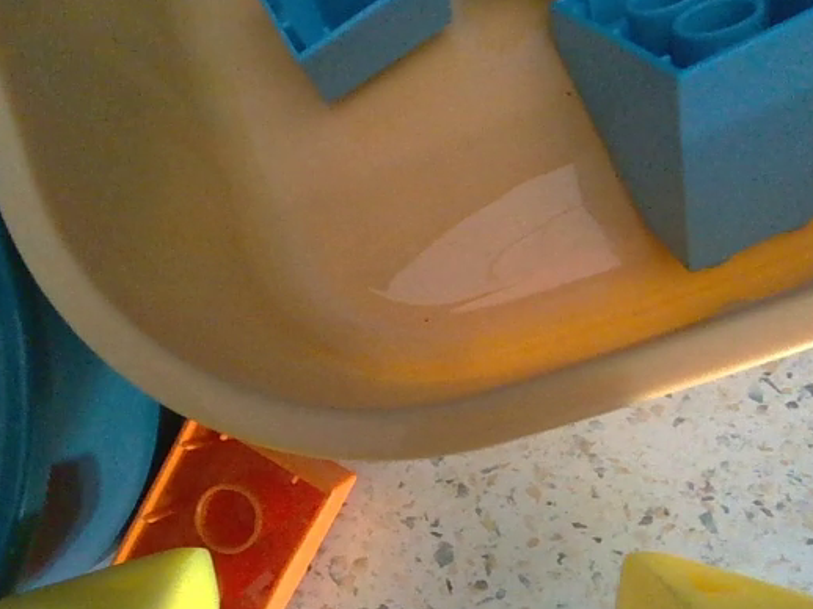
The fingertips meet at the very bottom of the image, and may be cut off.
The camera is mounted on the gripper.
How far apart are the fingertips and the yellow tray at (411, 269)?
6.5 cm
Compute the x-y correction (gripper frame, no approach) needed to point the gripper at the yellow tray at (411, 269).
left by 0.1 cm and up by 3.1 cm
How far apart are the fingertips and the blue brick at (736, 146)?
8.5 cm
